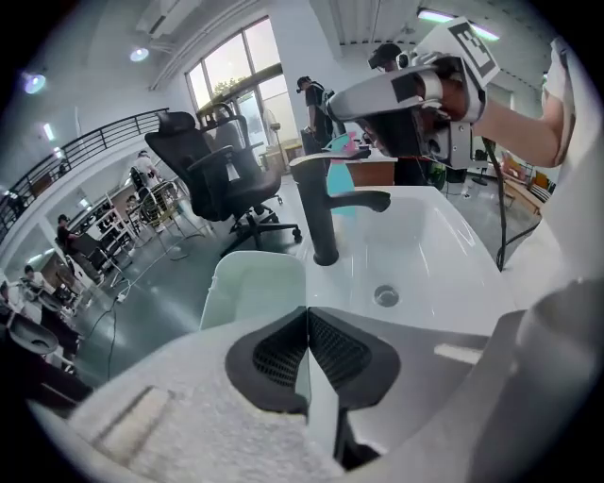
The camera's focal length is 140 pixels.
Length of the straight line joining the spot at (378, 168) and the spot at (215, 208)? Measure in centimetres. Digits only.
109.6

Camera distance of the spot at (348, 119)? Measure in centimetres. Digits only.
9.9

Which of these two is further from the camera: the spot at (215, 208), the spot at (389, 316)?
spot at (215, 208)

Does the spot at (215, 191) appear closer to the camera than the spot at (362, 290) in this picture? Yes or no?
No

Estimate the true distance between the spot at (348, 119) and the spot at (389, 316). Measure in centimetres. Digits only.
35.6

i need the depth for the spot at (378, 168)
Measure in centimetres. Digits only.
90.3

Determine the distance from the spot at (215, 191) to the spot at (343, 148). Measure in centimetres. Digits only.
65.9

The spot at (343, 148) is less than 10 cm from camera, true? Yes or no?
No

